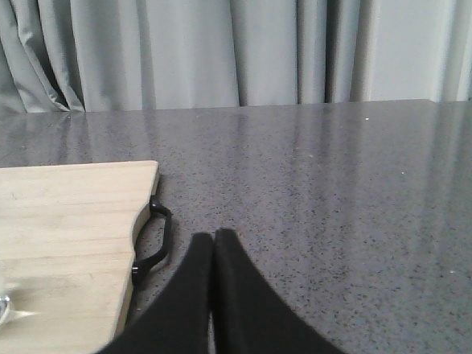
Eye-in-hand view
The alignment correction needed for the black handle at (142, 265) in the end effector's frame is 5 centimetres to the left and 9 centimetres down.
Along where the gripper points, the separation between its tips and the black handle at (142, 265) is 12 centimetres.
